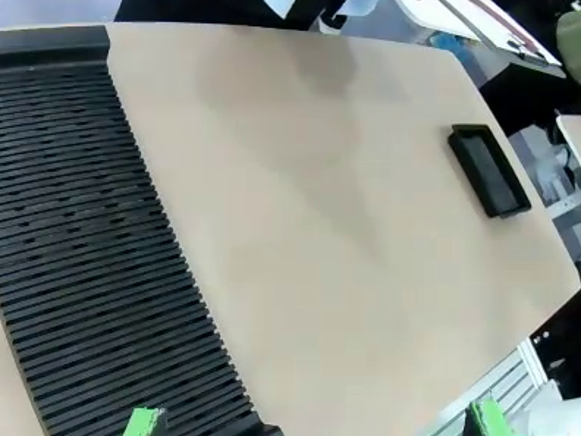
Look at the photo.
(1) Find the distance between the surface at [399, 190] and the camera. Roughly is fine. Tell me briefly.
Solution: The surface at [399, 190] sits 30 inches from the camera.
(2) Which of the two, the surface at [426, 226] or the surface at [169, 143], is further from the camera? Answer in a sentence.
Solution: Depth comparison of the surface at [426, 226] and the surface at [169, 143]: the farther is the surface at [426, 226].
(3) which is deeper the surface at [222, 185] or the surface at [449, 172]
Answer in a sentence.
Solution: Between the surface at [222, 185] and the surface at [449, 172], the greater distance from the camera belongs to the surface at [449, 172].
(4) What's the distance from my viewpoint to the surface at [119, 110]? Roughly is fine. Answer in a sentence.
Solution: The estimated depth of the surface at [119, 110] from the camera is 21 inches.
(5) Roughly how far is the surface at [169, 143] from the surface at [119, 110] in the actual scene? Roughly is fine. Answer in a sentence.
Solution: The direct distance between the surface at [169, 143] and the surface at [119, 110] works out to 3 inches.
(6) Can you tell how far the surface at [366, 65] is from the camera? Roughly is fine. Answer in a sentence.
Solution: By my estimate, the surface at [366, 65] is 35 inches from the camera.
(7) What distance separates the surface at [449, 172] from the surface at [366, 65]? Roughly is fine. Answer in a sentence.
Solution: The distance of the surface at [449, 172] from the surface at [366, 65] is about 9 inches.
